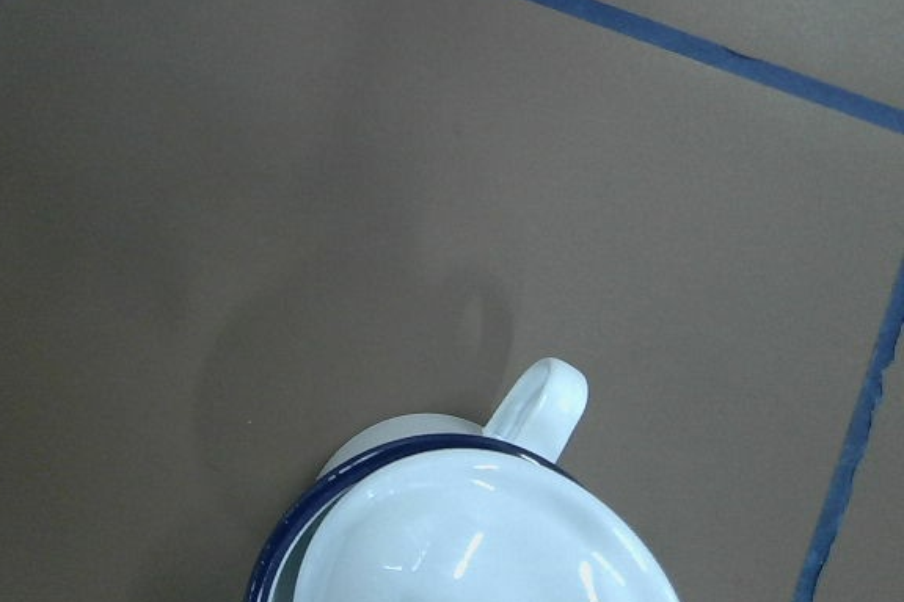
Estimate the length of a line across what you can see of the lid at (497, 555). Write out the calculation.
Actual size ≈ 9.5 cm
Endpoints: (305, 555), (652, 555)
Size in pixels = 652 - 305 = 347 px
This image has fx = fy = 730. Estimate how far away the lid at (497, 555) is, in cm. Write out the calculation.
Distance from the camera = focal length × actual size / size in pixels = 730 × 9.5 / 347 = 20.0 cm
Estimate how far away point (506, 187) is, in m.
0.300
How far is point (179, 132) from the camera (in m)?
0.297
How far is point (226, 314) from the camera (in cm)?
29.4
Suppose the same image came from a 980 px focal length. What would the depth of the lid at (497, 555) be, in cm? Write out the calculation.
Distance from the camera = focal length × actual size / size in pixels = 980 × 9.5 / 347 = 26.8 cm
